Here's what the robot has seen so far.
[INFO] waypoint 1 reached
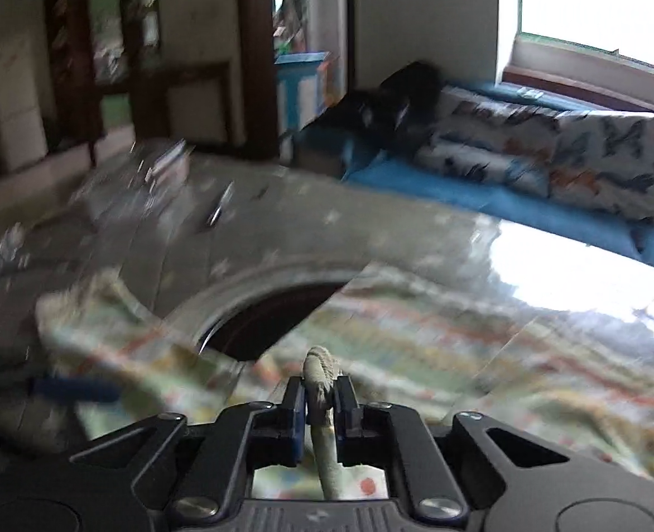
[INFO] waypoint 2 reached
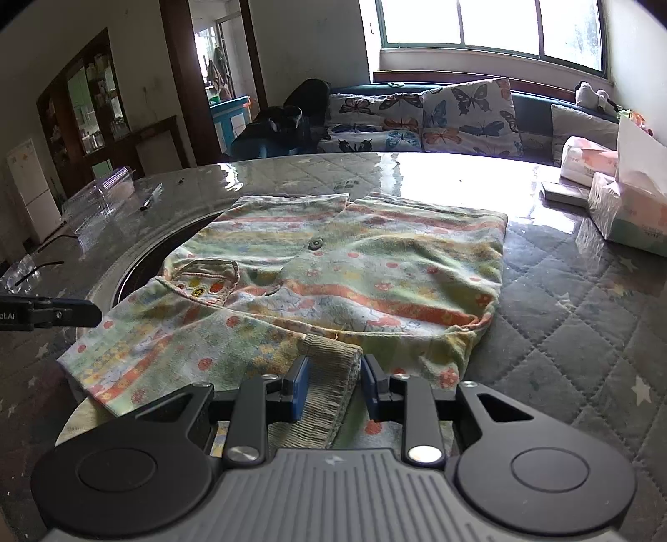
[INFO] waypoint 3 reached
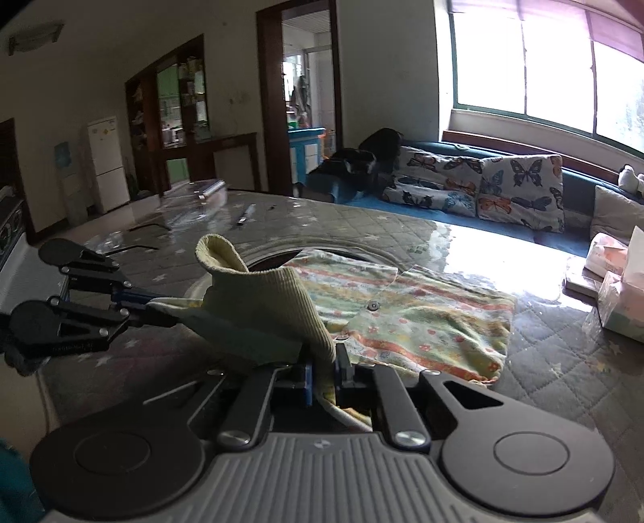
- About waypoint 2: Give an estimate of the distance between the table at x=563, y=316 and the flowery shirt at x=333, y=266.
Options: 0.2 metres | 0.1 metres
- 0.2 metres
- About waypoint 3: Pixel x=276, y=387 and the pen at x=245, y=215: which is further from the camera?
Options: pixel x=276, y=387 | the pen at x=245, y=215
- the pen at x=245, y=215
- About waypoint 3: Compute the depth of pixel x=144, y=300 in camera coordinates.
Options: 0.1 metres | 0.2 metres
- 0.2 metres
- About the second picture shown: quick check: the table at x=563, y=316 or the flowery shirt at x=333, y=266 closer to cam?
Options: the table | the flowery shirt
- the table
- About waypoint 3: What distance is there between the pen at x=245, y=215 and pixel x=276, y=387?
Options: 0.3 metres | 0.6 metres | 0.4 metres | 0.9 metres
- 0.6 metres
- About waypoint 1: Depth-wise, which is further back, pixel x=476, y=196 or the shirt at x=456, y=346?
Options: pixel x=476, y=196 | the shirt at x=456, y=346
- pixel x=476, y=196
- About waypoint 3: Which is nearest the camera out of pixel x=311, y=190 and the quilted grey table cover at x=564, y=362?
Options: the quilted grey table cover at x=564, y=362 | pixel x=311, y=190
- the quilted grey table cover at x=564, y=362
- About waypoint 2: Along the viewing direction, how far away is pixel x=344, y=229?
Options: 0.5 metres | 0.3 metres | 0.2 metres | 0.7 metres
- 0.3 metres
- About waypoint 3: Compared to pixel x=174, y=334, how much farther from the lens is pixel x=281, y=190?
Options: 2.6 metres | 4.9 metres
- 2.6 metres
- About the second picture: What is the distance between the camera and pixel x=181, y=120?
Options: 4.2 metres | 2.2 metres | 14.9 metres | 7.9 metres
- 2.2 metres
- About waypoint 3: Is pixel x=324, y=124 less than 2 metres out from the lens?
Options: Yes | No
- No
